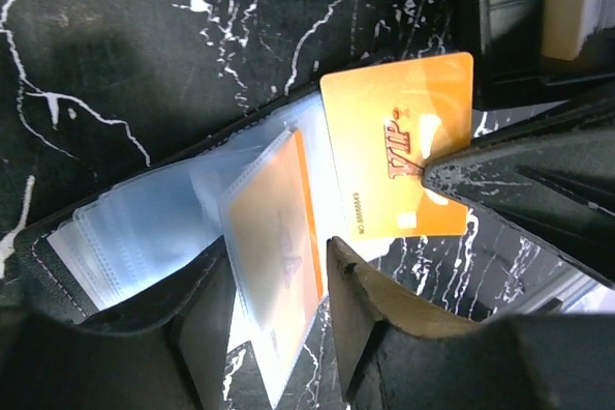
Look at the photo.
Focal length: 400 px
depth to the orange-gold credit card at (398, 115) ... 156 mm
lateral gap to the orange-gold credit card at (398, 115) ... 45 mm right
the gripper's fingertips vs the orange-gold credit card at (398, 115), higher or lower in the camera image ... lower
